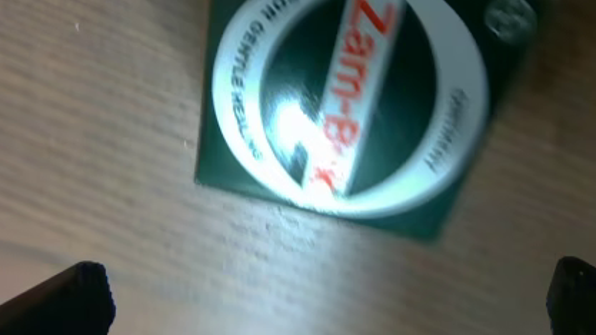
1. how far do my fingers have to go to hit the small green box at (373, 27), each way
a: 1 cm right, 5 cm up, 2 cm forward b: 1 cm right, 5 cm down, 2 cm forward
a
